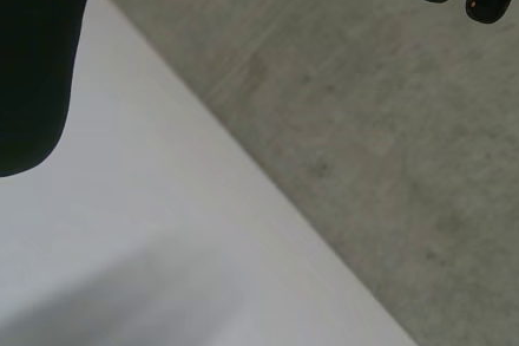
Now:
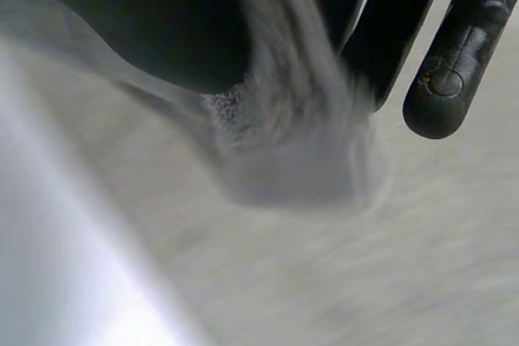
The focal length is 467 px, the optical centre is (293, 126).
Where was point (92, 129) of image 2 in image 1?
[239, 81]
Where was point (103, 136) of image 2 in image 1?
[249, 85]
